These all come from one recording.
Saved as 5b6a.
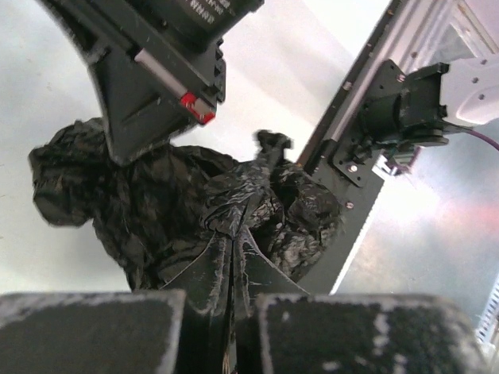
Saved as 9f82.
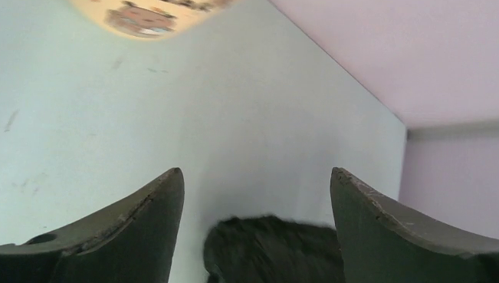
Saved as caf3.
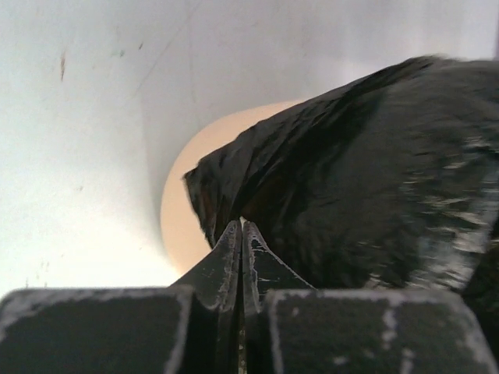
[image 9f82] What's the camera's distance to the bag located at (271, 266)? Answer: Somewhere near 0.407 m.
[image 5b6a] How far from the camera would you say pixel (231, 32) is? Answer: The depth is 0.427 m.
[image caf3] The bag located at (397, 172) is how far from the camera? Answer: 0.159 m.
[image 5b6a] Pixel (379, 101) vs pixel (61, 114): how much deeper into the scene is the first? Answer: Roughly 0.135 m farther from the camera.
